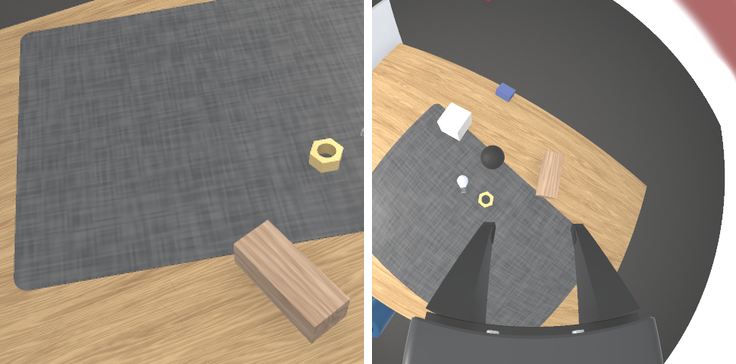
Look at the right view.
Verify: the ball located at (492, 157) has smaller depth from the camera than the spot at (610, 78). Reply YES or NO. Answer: YES
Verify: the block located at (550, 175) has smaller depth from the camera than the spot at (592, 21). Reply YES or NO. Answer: YES
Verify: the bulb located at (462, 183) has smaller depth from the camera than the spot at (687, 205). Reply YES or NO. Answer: YES
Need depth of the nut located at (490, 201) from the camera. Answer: It's roughly 379 mm from the lens.
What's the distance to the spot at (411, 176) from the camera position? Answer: Somewhere near 323 mm.
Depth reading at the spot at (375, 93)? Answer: Roughly 279 mm from the viewpoint.
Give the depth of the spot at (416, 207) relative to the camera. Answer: The spot at (416, 207) sits about 322 mm away.
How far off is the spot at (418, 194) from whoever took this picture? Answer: The depth is 327 mm.
